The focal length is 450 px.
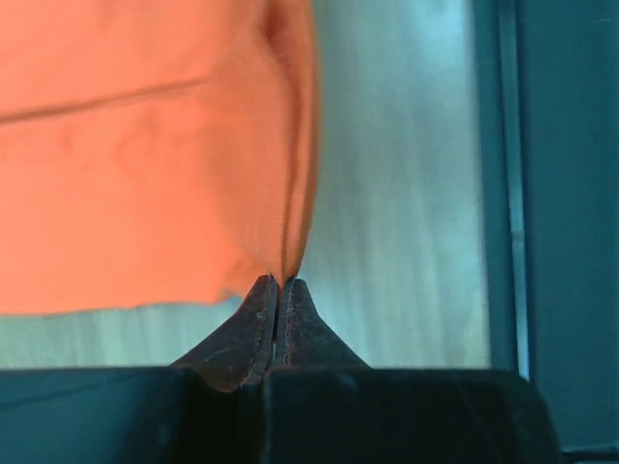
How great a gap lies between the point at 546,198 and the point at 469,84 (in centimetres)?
6.6

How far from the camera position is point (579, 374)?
0.735 ft

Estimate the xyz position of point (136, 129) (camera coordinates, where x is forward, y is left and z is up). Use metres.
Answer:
(0.233, 0.092, 0.054)

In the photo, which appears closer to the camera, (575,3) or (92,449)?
(92,449)

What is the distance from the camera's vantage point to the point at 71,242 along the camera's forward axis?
0.246 m

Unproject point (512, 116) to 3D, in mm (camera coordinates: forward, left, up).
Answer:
(214, -97, 55)

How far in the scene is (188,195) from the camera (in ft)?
0.759

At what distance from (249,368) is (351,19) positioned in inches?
7.65

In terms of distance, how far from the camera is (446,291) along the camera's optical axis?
230 mm

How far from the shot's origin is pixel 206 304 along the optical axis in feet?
0.803

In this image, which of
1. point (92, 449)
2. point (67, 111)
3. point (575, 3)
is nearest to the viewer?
point (92, 449)

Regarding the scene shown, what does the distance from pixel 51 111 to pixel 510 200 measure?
0.245 m

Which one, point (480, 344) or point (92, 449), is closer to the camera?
point (92, 449)

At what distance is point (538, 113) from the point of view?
0.212 meters

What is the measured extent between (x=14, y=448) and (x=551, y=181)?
0.764ft

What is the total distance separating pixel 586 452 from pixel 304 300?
0.698ft

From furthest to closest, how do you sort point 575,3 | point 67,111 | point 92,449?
point 67,111 → point 575,3 → point 92,449

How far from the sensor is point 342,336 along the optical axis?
0.239 m

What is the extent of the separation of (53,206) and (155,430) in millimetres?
252

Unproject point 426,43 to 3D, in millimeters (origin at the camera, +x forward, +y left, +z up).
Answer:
(216, -57, 91)

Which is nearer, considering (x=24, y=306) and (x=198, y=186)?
(x=198, y=186)

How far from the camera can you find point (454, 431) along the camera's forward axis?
30 millimetres

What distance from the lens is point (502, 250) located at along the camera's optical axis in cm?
22.3
